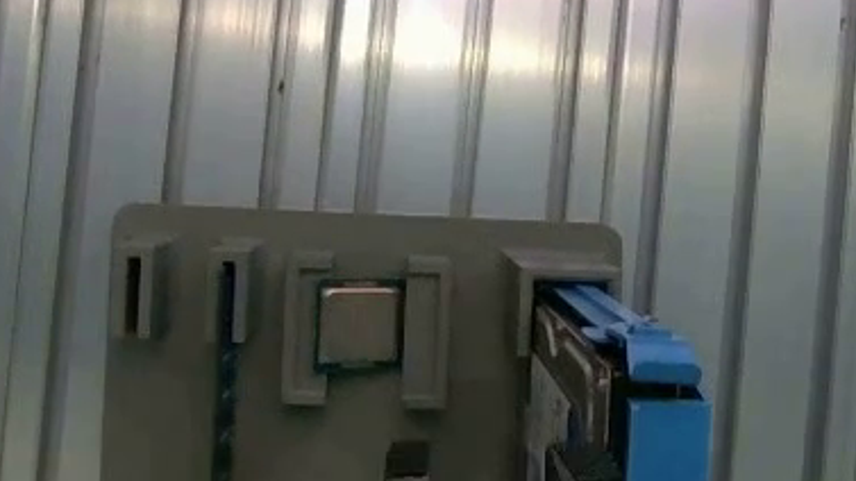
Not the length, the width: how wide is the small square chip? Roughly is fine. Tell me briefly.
About 3 cm, judging by the image.

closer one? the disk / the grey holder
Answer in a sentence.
That's the disk.

